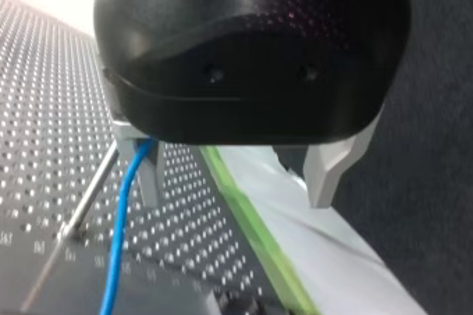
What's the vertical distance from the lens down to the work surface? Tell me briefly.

The lens's height over the work surface is 0.175 m.

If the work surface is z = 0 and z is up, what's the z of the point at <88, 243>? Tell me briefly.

Measured up from the work surface, the point at <88, 243> is at 0.000 m.

